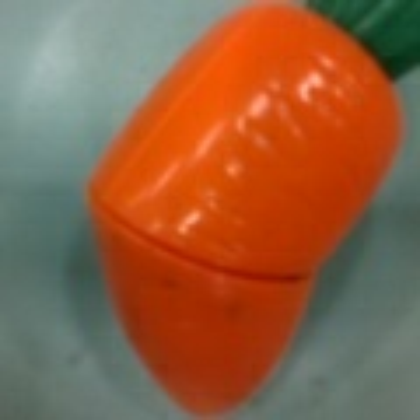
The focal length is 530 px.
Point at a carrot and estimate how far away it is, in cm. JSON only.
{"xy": [218, 208], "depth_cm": 6.1}
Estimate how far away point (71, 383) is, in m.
0.098
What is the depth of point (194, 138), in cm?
6.2
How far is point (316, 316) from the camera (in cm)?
10.3
